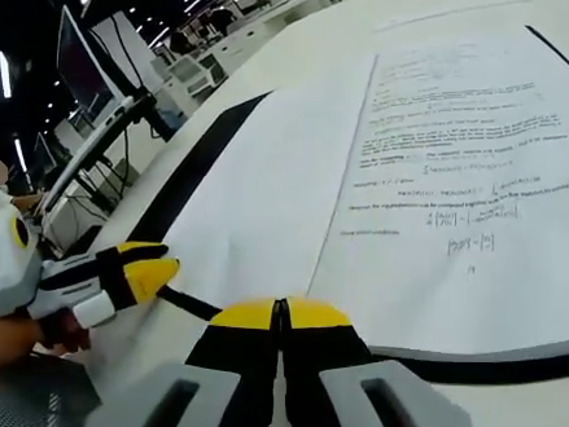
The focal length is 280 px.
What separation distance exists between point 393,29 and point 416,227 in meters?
0.360

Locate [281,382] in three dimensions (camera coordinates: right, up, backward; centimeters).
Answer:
(-0.1, -8.2, -11.4)

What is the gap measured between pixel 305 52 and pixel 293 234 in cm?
43.8

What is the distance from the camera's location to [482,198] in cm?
10.1

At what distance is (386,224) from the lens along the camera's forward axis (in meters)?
0.125

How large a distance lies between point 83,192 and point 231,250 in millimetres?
1788

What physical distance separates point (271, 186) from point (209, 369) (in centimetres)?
15.6

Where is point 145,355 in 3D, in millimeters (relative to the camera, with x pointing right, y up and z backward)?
(-101, -109, -166)

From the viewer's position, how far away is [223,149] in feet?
1.080

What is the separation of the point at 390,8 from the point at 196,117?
1.602 feet

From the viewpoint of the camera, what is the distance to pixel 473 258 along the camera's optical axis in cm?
8.9

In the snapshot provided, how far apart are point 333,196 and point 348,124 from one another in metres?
0.073

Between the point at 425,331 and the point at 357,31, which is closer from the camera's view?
the point at 425,331

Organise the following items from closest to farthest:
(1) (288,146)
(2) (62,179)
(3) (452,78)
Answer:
(3) (452,78), (1) (288,146), (2) (62,179)

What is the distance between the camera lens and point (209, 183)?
28.1cm

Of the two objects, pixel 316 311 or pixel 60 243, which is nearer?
pixel 316 311

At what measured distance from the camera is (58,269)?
0.174 meters

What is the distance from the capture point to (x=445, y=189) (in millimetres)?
116

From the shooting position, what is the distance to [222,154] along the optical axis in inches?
12.37

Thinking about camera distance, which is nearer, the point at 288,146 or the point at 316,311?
the point at 316,311

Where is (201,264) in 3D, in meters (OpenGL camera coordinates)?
(-0.060, -0.038, -0.191)

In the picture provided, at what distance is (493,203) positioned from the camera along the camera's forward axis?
0.096m

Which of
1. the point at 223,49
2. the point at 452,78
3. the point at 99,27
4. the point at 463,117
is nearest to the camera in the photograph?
the point at 463,117
